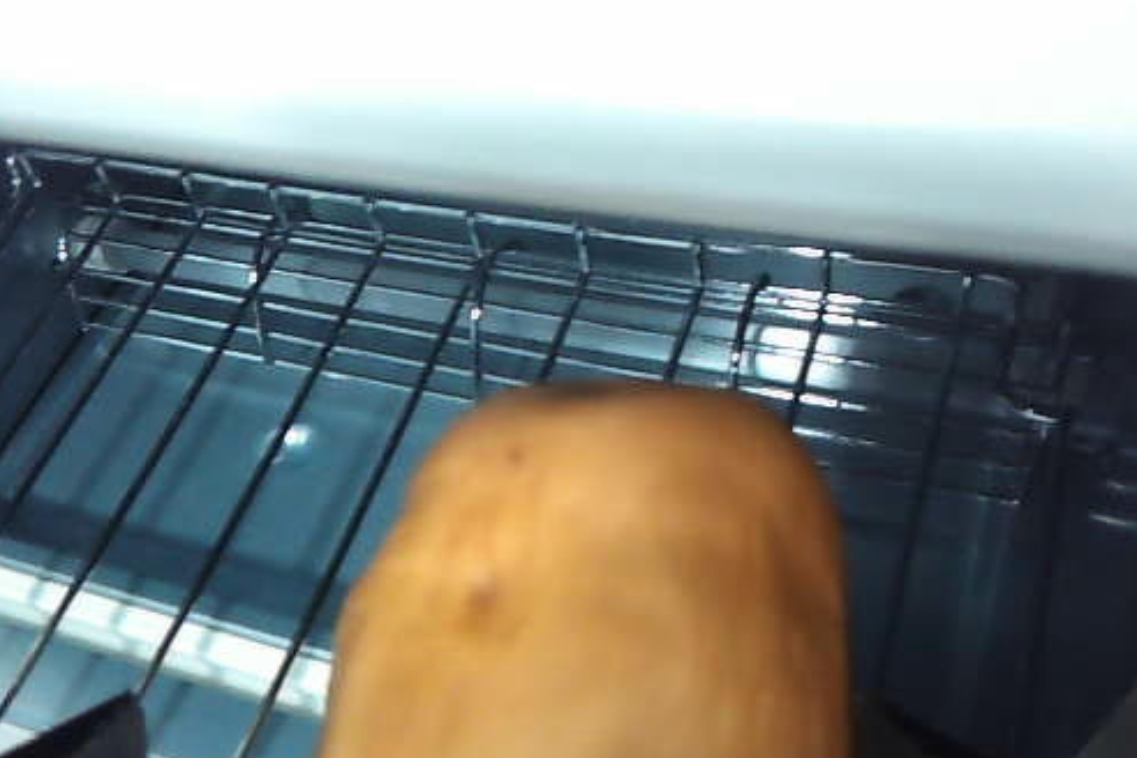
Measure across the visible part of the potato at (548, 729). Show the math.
Physical span ≈ 5.3 cm
Edges: (324, 729), (856, 729)
Span in the image = 856 - 324 = 532 px
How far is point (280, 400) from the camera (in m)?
0.267
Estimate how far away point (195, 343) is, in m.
0.280
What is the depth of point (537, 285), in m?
0.262
